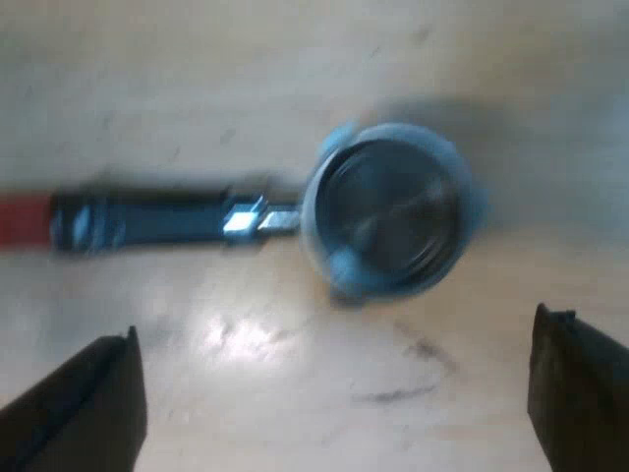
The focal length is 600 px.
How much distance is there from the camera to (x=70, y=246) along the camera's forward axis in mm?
239

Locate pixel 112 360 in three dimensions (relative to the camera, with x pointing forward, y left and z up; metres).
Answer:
(0.092, 0.032, -0.017)

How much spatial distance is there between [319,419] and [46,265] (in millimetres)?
138

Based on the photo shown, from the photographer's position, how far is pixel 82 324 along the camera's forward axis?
26.9cm

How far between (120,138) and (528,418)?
205 mm

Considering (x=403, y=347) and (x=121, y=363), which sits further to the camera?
(x=403, y=347)

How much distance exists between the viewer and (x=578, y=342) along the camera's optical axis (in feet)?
0.307

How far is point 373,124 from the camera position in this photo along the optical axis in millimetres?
240

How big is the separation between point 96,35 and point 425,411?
0.680 ft

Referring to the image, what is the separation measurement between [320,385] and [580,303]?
11.0 centimetres

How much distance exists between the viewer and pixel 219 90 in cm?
24.7

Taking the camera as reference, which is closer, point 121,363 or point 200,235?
point 121,363

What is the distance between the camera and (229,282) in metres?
0.257

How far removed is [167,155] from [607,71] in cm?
17.6

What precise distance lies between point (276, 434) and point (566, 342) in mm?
190

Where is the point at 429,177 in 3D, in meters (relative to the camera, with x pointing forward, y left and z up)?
(0.228, -0.041, 0.026)

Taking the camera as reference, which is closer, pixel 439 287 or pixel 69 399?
pixel 69 399

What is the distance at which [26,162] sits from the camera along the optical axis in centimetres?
26.3

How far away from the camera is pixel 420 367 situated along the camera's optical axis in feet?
0.820

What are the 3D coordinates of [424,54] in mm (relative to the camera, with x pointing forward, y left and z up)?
(234, -39, 74)

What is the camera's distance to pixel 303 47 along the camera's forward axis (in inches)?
9.44
